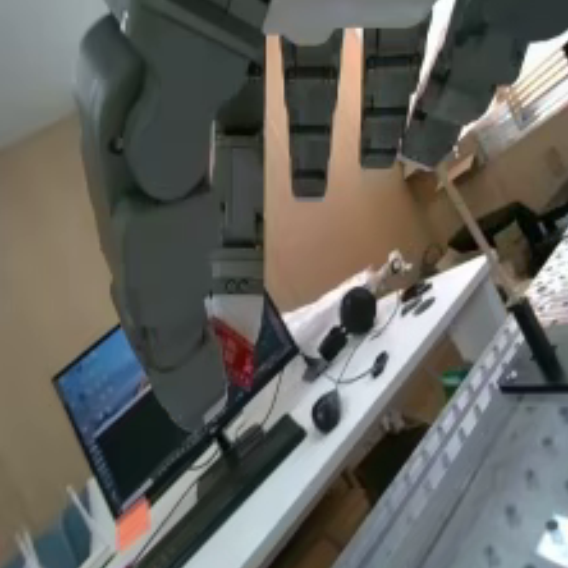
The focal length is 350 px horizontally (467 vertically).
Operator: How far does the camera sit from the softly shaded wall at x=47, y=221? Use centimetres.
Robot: The depth is 241.3 centimetres.
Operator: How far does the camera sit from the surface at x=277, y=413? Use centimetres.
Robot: The depth is 98.9 centimetres.
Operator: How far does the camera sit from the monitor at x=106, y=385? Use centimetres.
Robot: The depth is 88.8 centimetres.
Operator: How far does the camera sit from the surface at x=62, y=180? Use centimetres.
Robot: The depth is 249.1 centimetres.
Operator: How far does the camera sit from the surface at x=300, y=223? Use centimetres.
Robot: The depth is 293.4 centimetres.
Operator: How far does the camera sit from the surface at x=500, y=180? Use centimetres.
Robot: The depth is 275.5 centimetres.
